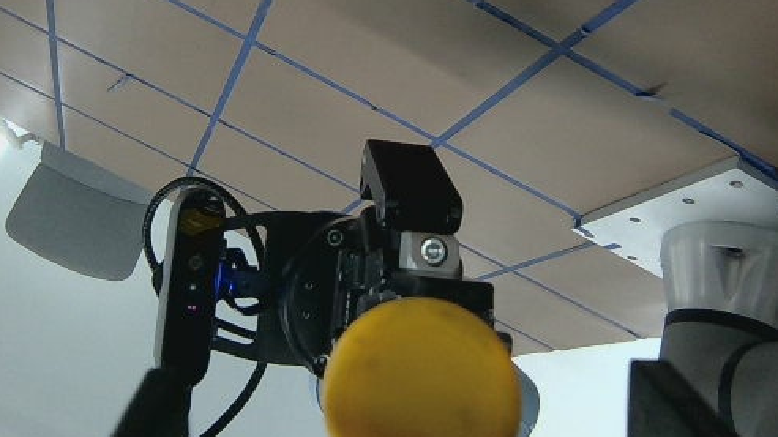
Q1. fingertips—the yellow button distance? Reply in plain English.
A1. The Euclidean distance from the gripper fingertips to the yellow button is 3.4 inches.

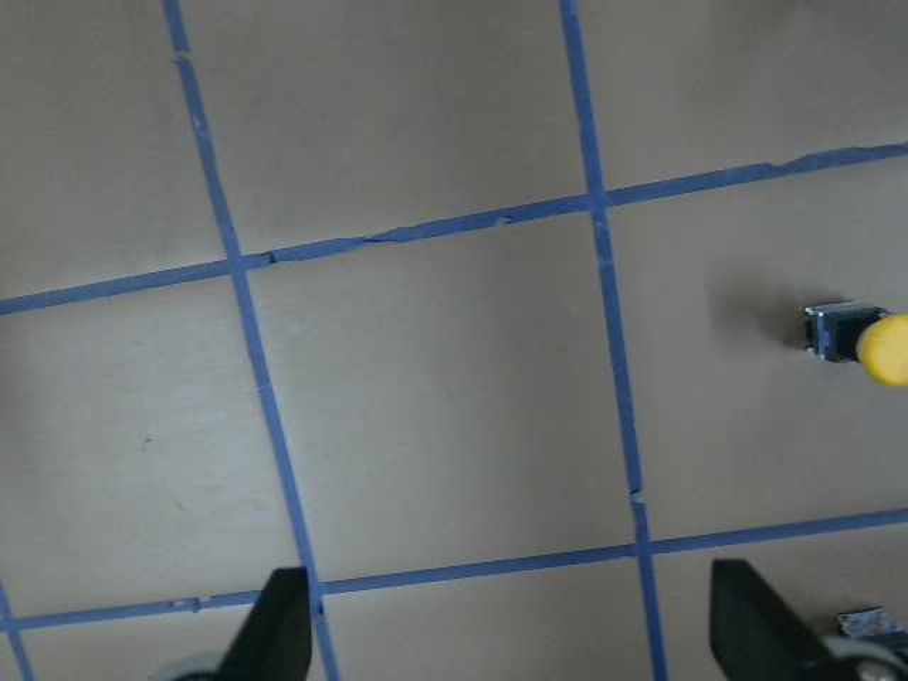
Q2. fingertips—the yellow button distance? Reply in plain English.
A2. The Euclidean distance from the gripper fingertips to the yellow button is 11.3 inches.

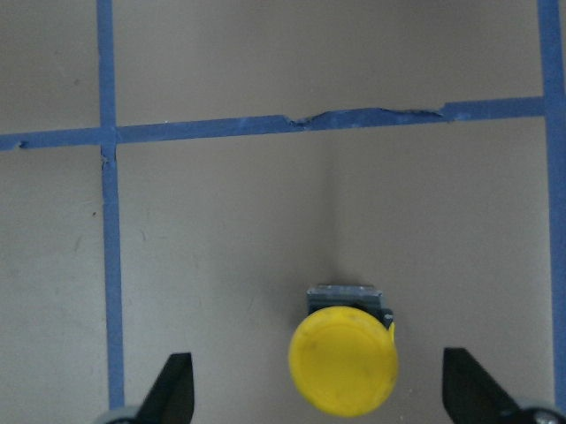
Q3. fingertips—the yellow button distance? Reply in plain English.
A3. The Euclidean distance from the gripper fingertips to the yellow button is 0.9 inches.

